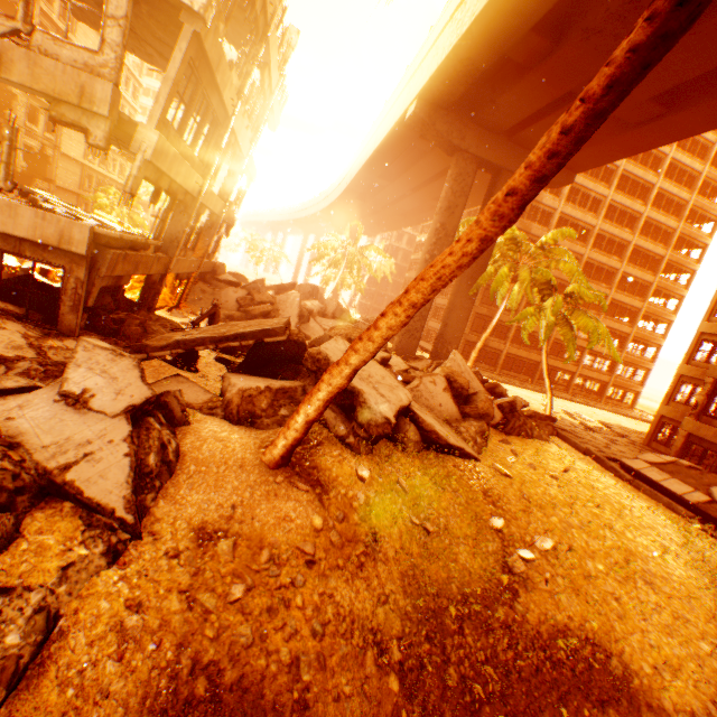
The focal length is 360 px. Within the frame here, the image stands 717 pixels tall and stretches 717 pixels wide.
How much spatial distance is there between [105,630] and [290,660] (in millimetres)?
2326

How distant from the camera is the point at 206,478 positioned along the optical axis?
612 centimetres

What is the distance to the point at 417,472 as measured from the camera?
811 cm

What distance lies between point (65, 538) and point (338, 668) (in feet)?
13.2

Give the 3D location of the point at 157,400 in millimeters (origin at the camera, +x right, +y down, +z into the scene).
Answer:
(-3764, 786, 6711)

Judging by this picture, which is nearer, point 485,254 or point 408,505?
point 408,505

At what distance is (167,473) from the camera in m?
5.88

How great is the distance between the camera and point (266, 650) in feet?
15.6

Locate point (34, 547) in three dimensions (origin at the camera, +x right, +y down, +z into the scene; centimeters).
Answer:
(-375, 218, 415)

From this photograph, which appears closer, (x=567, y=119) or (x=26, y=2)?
(x=567, y=119)

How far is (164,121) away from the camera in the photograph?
8562mm

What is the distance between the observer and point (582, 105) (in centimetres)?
267

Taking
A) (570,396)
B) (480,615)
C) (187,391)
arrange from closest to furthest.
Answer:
(480,615) → (187,391) → (570,396)

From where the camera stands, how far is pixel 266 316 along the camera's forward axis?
20375mm

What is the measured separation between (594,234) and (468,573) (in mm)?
41569

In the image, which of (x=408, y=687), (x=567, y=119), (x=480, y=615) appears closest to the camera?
(x=567, y=119)

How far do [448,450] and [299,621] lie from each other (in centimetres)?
560

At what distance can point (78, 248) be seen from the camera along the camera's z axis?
26.9ft

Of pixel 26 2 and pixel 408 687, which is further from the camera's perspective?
pixel 26 2

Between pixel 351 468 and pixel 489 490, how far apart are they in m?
3.91

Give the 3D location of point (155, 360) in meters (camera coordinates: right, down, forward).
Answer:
(-5.55, 0.05, 9.79)

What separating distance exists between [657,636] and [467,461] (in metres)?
4.81

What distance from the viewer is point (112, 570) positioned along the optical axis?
4422 millimetres
